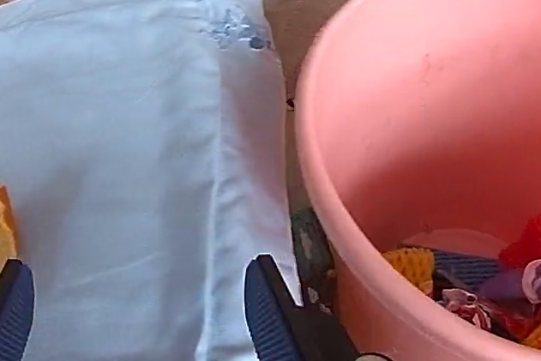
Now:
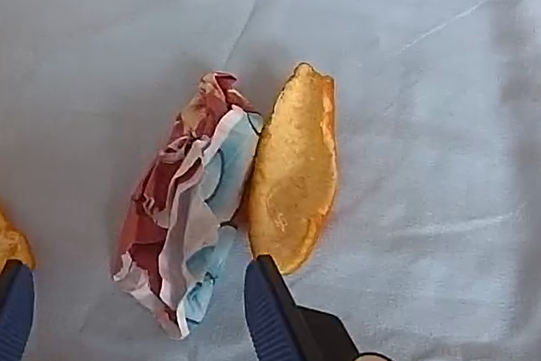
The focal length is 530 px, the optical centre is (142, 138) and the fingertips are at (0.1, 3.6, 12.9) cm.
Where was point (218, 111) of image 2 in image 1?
out of view
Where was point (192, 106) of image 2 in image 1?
out of view
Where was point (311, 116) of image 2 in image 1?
out of view
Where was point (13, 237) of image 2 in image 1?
out of view
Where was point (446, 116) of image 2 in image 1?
[114, 187]
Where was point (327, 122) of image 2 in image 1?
[4, 218]
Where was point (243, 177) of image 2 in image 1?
out of view
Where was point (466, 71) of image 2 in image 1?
[135, 147]
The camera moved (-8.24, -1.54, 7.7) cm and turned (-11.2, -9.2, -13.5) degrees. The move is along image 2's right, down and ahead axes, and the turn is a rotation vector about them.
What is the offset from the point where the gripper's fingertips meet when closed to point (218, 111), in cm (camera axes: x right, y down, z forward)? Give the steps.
Match in image 1: out of view, so can't triangulate
Estimated depth: about 17.2 cm
Right of the camera = (x - centre x) * depth / focal length = (218 - 142) * 17.2 / 530 = 2.5 cm
Down from the camera = (y - centre y) * depth / focal length = (111 - 138) * 17.2 / 530 = -0.9 cm
From the fingertips = (right, down, depth) - fingertips = (2.5, -0.9, 17.2) - (0.1, 3.6, 12.9) = (2.4, -4.5, 4.3) cm
Between the fingers? no
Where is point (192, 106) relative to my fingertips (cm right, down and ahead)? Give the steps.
Match in image 1: out of view, so can't triangulate
Estimated depth: about 18.1 cm
Right of the camera = (x - centre x) * depth / focal length = (192 - 142) * 18.1 / 530 = 1.7 cm
Down from the camera = (y - centre y) * depth / focal length = (106 - 138) * 18.1 / 530 = -1.1 cm
From the fingertips = (right, down, depth) - fingertips = (1.7, -1.1, 18.1) - (0.1, 3.6, 12.9) = (1.6, -4.7, 5.2) cm
Between the fingers? no
